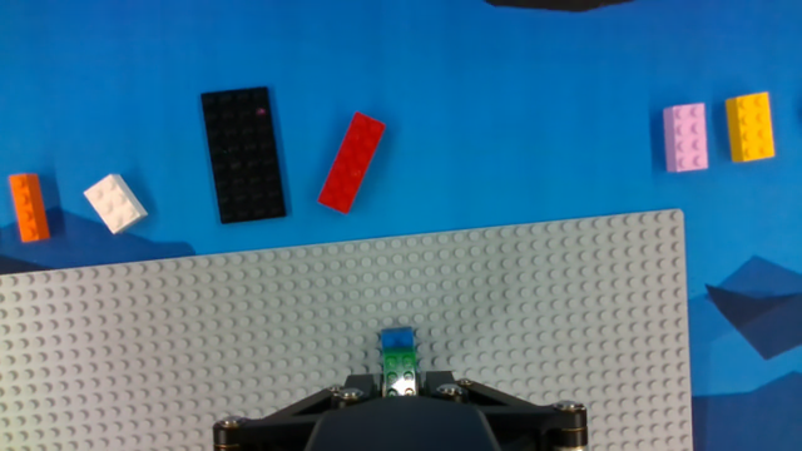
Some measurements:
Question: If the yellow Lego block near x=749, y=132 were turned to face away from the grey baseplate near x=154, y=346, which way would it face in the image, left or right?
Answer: Right.

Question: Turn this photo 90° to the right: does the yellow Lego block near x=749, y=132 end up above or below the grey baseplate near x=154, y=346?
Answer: Below.

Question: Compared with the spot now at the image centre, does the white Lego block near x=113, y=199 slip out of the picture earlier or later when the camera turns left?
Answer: Later.

